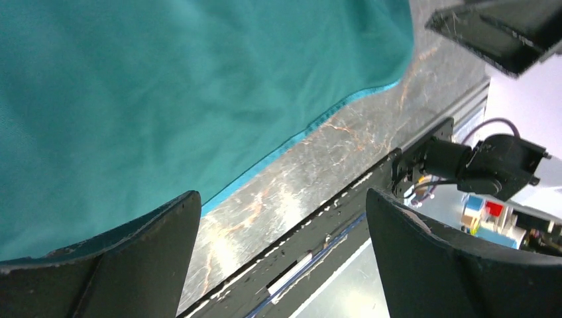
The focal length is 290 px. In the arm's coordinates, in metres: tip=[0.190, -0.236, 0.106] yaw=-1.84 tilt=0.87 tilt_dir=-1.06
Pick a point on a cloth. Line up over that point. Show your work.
Cloth: at (158, 91)
Going straight down, the gripper lands at: (199, 154)
Error right in the picture ≈ -0.025 m
Error up in the picture ≈ 0.049 m
Picture right, in the arm's axes = (cos(yaw), sin(yaw)) = (cos(-1.84), sin(-1.84)) = (-0.266, -0.964)
Picture up, in the arm's axes = (-sin(yaw), cos(yaw)) = (0.964, -0.266)
Move = error right × picture right + error up × picture up = -0.025 × (-0.266, -0.964) + 0.049 × (0.964, -0.266) = (0.054, 0.011) m
Target = tip + move = (0.190, -0.236) + (0.054, 0.011) = (0.244, -0.225) m
Distance to move = √(0.054² + 0.011²) = 0.055 m
Lined up already (within 0.02 m)? 0.055 ≥ 0.02, so no
